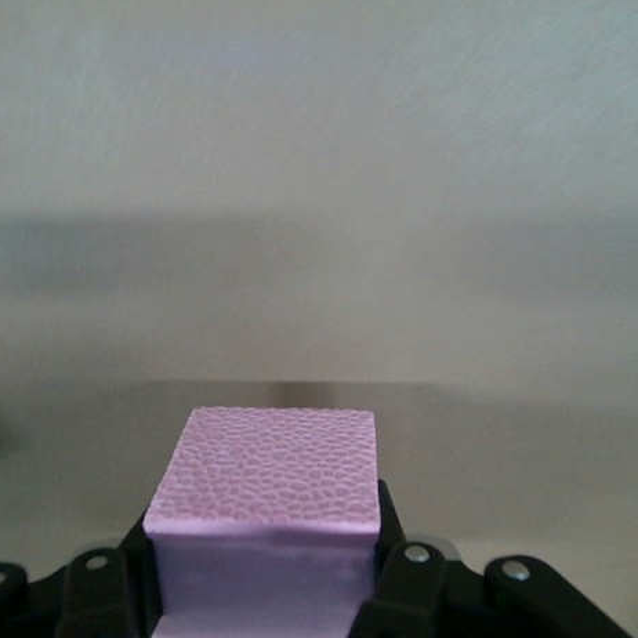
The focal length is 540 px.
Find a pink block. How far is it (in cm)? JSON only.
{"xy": [261, 521], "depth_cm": 12.0}
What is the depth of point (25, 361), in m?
0.220
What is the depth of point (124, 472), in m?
0.232
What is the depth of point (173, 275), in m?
0.209
